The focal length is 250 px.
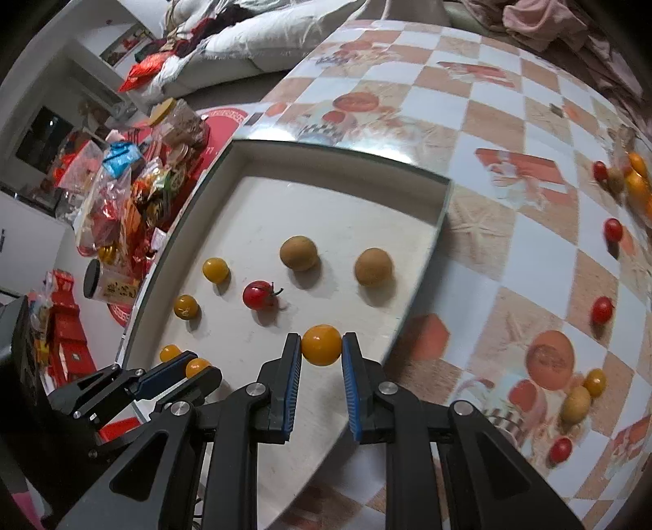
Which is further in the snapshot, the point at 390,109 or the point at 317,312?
the point at 390,109

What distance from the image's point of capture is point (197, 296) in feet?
0.705

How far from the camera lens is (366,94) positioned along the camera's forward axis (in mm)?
222

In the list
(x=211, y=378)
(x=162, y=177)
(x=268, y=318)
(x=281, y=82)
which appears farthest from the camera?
(x=162, y=177)

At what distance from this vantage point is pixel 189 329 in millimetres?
208

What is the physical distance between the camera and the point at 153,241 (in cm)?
48.5

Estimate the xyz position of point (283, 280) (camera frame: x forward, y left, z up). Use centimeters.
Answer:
(18.9, 2.8, -0.2)

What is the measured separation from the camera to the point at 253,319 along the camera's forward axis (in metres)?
0.189

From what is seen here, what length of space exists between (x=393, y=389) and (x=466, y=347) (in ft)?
0.306

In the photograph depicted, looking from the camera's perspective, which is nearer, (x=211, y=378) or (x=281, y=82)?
(x=211, y=378)

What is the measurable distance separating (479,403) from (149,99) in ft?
9.226

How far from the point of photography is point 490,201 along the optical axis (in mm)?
155

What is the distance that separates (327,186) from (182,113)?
64.6 cm

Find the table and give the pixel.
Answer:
[509,102]

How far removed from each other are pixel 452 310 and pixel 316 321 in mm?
94

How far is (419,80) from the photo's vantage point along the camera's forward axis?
20.6 cm

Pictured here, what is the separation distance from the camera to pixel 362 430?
0.065 meters

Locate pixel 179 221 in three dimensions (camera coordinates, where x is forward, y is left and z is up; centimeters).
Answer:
(20.5, 13.1, 5.3)
